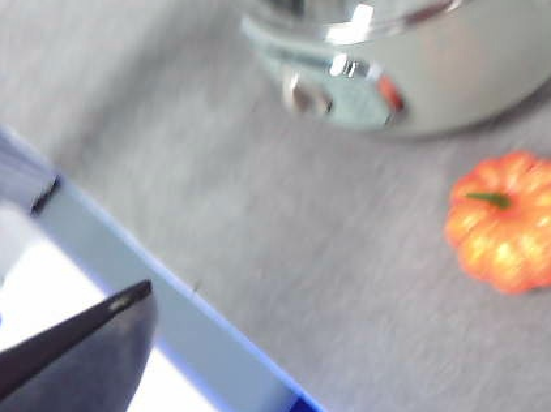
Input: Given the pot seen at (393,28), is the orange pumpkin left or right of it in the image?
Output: Right.
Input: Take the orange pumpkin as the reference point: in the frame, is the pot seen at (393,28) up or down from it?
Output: Up.
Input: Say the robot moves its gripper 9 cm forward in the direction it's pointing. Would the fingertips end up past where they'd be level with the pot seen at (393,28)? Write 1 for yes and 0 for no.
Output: 0
